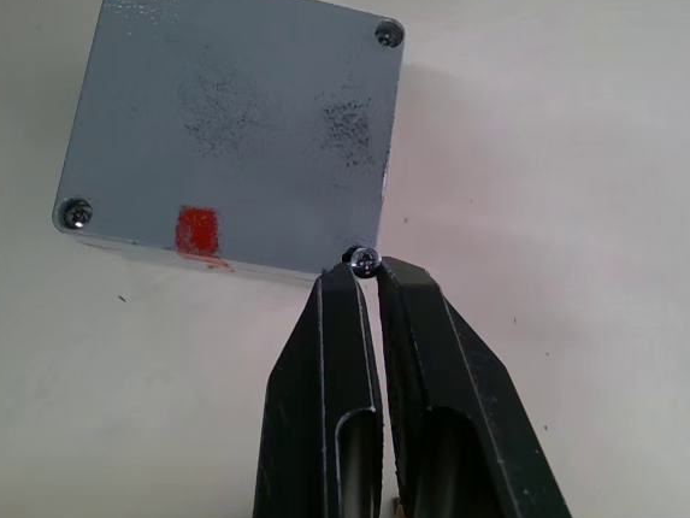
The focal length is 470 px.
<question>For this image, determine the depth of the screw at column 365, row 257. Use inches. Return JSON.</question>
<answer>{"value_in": 4.3}</answer>
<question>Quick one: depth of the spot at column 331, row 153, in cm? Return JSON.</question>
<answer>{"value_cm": 12.1}</answer>
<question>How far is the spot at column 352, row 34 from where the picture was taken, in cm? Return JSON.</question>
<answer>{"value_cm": 12.6}</answer>
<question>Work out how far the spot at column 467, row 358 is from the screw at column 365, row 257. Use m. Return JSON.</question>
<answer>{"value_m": 0.047}</answer>
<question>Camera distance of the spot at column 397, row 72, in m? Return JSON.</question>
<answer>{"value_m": 0.127}</answer>
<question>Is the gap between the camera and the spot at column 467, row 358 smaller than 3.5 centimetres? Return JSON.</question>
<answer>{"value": false}</answer>
